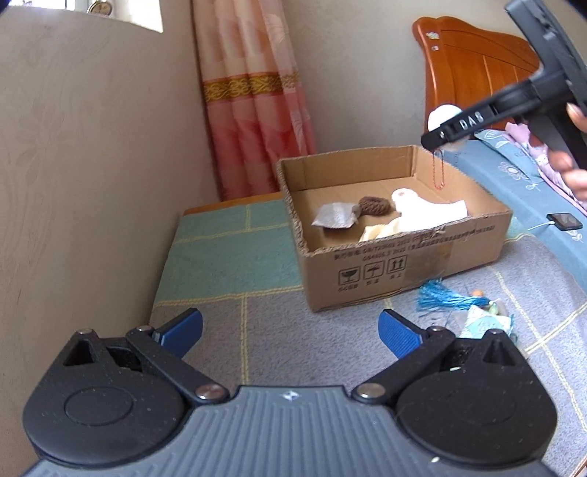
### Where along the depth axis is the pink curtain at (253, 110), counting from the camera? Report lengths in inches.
Roughly 27.9 in

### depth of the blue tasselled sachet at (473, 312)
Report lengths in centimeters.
Roughly 19.8 cm

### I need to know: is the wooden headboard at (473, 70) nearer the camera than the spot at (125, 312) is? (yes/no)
No

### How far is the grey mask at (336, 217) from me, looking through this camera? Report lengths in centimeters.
Roughly 31.0 cm

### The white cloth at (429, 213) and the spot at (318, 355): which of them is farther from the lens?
The white cloth at (429, 213)

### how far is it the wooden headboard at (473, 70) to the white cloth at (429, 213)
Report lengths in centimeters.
Roughly 114.5 cm

